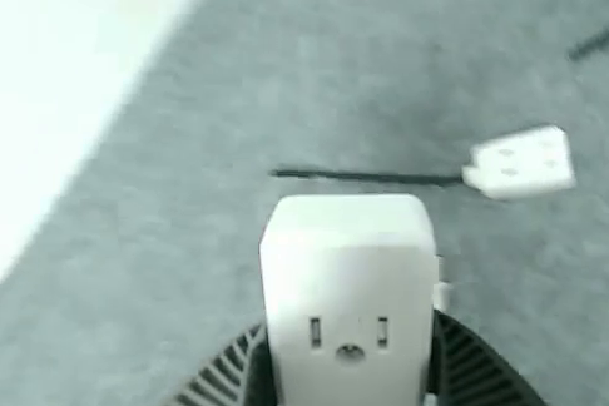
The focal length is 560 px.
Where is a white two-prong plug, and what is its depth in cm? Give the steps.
Location: (524, 164)
Edge pixels: (462, 176), (569, 154)
Apparent size = √((569 - 462)² + (176 - 154)²) = 109 px
Real size ≈ 6.4 cm
Distance from the camera = focal length × real size / apparent size = 560 × 6.4 / 109 = 32.9 cm
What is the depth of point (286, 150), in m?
0.39
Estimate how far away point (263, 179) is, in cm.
39.2
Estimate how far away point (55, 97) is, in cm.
41.6
